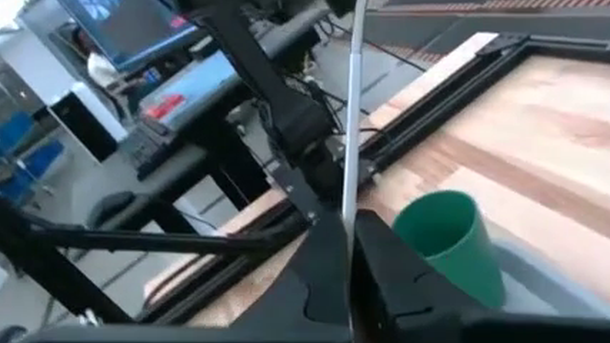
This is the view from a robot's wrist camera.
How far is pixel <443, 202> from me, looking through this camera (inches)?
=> about 16.8 inches
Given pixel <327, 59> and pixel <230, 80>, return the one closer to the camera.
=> pixel <230, 80>
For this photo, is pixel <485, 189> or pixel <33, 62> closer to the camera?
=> pixel <485, 189>
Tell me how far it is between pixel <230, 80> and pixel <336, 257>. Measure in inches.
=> about 43.4 inches
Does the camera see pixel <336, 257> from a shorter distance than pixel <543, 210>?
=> yep
